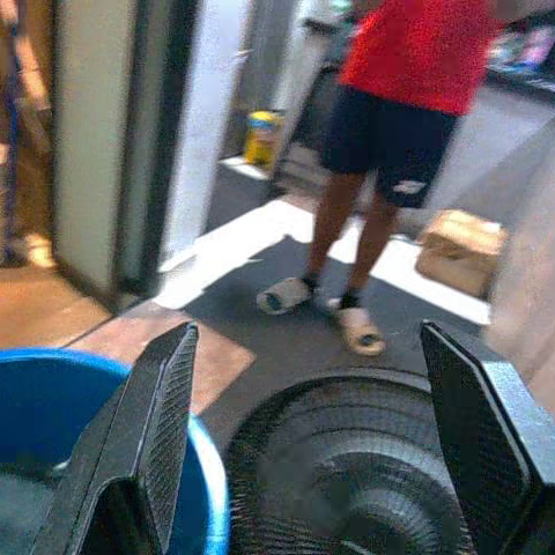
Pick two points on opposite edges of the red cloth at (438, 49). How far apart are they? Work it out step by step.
Actual span ≈ 30.3 cm
Opposite edges: (359, 31), (485, 60)
Span in pixels = sqrt((485 - 359)^2 + (60 - 31)^2) = 129 px
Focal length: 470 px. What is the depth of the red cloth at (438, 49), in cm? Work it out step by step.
Distance from the camera = focal length * actual span / span in pixels = 470 * 30.3 / 129 = 110.4 cm
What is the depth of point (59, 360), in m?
0.432
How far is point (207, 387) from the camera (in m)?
1.112
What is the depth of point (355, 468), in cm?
42.7
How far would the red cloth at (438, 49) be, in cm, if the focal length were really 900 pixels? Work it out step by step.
Distance from the camera = focal length * actual span / span in pixels = 900 * 30.3 / 129 = 211.4 cm
